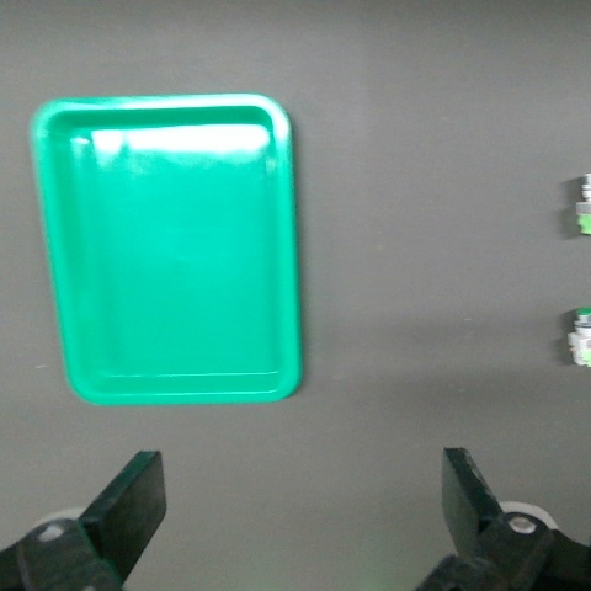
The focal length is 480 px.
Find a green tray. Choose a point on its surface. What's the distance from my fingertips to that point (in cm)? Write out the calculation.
Where the fingertips would meet: pixel (304, 481), depth ≈ 16.4 cm
Green tray: pixel (168, 206), depth ≈ 52.6 cm
Forward = object depth - fingertip depth = 52.6 - 16.4 = 36.2 cm
Right of the fingertips ≈ -17.4 cm
Down from the fingertips ≈ -16.7 cm
Distance = √(forward² + right² + down²) = √(36.2² + (-17.4)² + (-16.7)²) = 43.5 cm
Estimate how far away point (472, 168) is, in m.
0.517
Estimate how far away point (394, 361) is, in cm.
56.3
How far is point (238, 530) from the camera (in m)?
0.614
